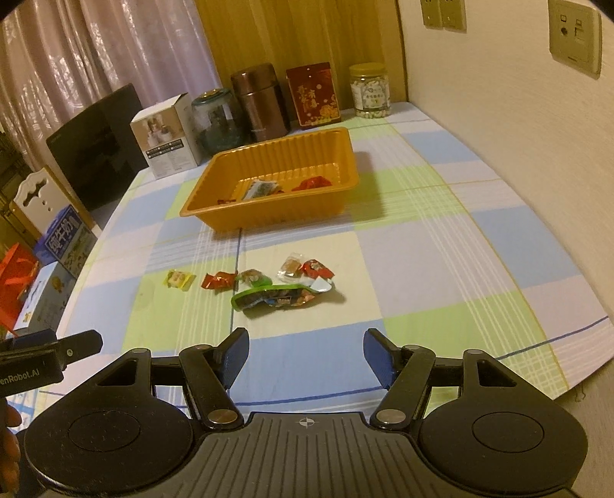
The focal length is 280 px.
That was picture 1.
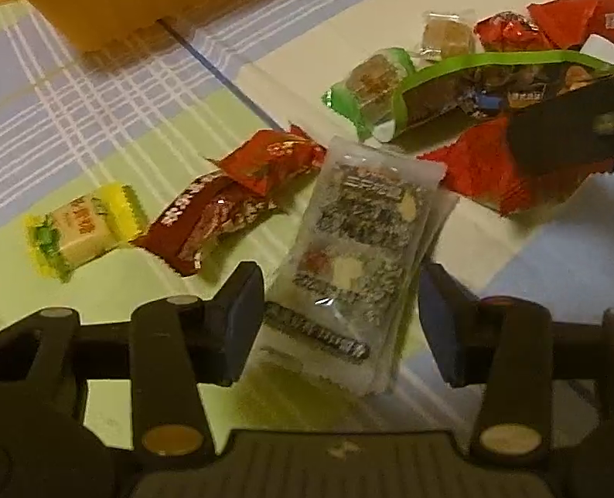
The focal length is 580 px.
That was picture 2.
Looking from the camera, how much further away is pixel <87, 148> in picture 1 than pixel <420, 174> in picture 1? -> roughly 268 mm
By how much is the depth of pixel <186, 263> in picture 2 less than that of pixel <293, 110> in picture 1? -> 496 mm
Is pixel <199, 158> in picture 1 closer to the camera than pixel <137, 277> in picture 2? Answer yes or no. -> no
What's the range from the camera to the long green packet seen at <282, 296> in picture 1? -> roughly 318 mm
